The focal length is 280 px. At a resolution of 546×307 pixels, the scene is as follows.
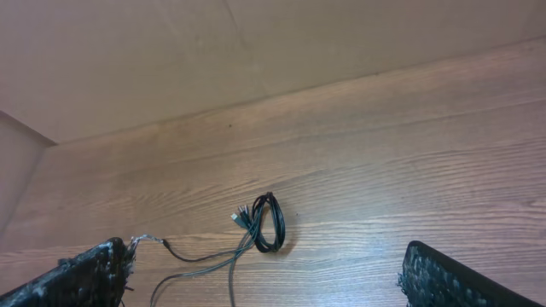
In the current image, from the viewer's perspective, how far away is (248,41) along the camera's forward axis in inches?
25.52

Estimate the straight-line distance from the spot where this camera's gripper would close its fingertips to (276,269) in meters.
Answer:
0.499

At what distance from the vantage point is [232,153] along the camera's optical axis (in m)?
0.736

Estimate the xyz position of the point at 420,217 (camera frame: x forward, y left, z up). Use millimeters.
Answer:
(518, -282, -124)

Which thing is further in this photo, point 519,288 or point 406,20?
point 406,20

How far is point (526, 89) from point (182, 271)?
83.5 centimetres

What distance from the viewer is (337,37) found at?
2.098 feet

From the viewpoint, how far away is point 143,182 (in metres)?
0.783

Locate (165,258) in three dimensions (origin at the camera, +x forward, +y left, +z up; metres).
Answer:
(0.639, 0.243, -0.248)

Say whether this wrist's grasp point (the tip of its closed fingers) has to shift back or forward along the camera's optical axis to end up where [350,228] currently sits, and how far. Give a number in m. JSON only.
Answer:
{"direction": "forward", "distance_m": 0.454}

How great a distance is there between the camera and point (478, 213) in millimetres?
492

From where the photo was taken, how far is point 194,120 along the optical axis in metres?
0.846

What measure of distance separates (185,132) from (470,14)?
76.4cm

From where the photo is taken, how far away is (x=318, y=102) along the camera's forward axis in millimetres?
732

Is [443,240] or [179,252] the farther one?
[179,252]

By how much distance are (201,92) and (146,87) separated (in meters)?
0.154

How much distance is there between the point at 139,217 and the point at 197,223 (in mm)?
182

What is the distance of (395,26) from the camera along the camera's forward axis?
61.1 cm

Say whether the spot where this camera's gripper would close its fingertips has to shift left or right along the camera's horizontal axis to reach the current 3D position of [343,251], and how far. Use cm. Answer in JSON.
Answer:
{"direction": "right", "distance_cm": 14.0}

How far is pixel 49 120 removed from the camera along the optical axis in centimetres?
89.7

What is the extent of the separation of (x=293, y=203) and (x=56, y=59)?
692mm

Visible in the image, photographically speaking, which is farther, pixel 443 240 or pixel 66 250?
pixel 66 250

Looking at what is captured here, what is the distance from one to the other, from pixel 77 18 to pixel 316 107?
58.5cm

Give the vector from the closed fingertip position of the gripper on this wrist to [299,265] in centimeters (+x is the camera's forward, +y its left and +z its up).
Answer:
(44.8, -5.6, -18.8)

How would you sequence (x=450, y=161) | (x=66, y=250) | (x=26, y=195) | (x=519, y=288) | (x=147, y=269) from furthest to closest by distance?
1. (x=26, y=195)
2. (x=66, y=250)
3. (x=147, y=269)
4. (x=450, y=161)
5. (x=519, y=288)

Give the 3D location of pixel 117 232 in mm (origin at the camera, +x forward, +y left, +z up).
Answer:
(722, 403, -211)

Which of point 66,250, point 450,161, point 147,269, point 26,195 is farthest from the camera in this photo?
point 26,195
